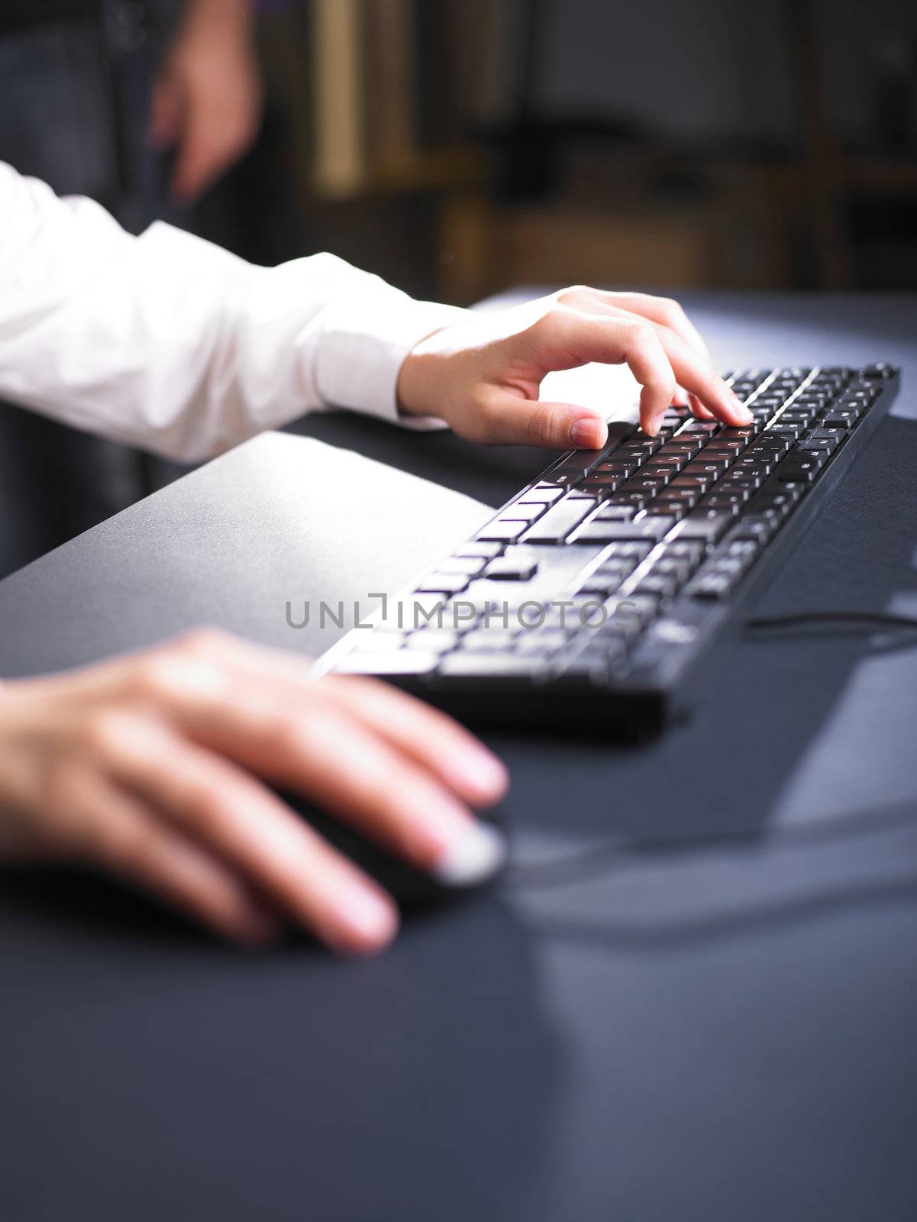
* **the keyboard key located at (491, 665) end-to-end length:** 4 cm
